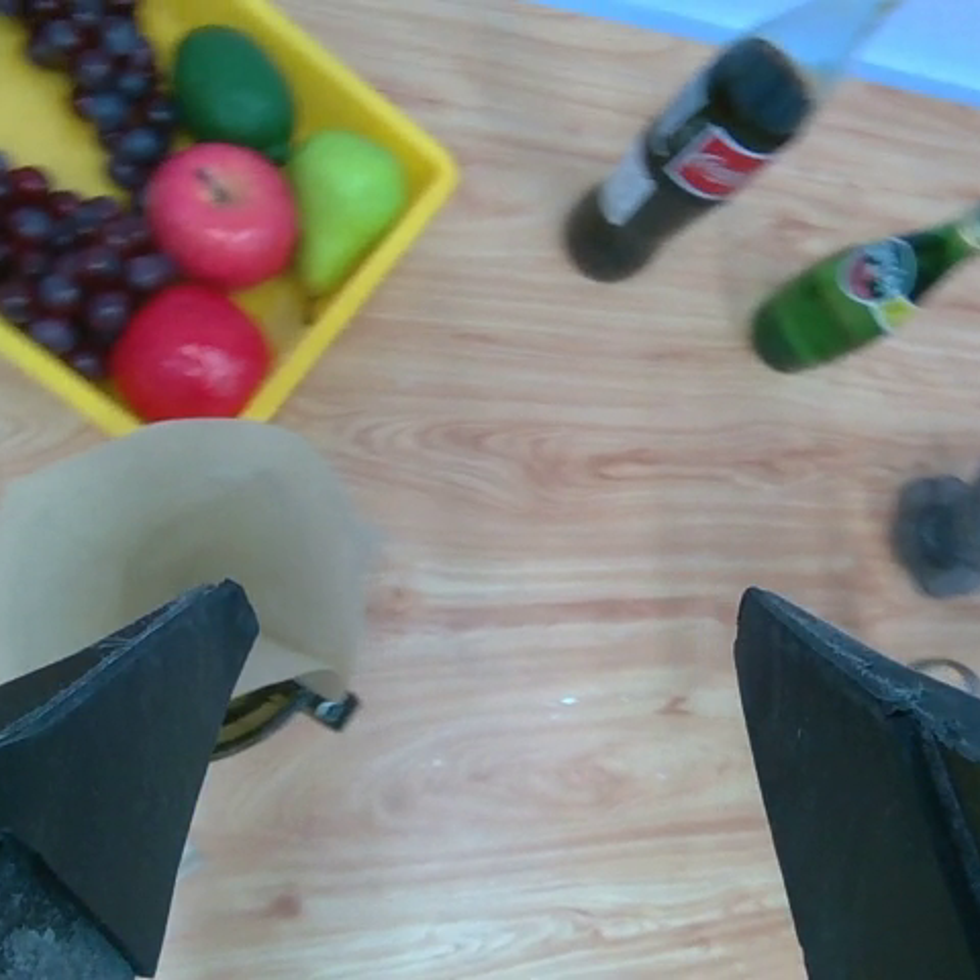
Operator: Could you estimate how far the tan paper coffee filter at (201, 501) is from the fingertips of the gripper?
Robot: Looks like 154 mm.
